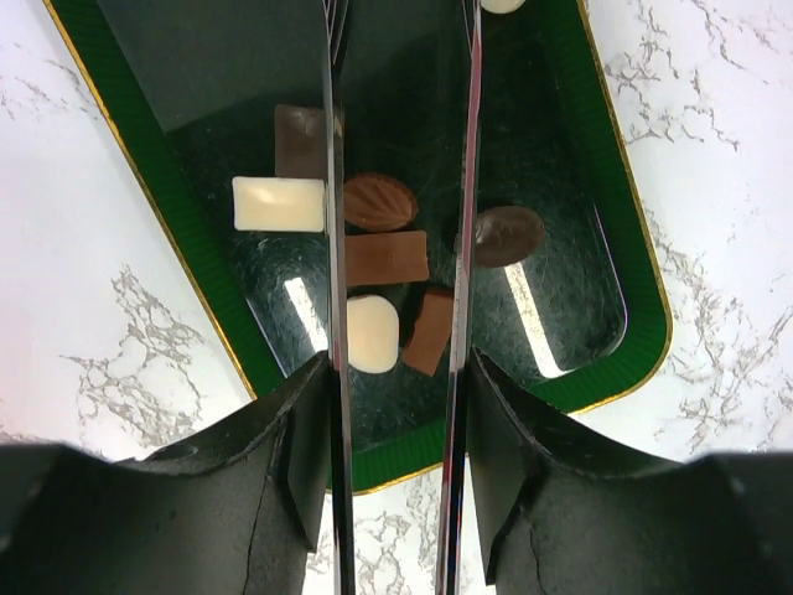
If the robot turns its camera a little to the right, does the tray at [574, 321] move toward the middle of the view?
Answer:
Yes
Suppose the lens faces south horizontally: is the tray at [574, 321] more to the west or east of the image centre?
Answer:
West
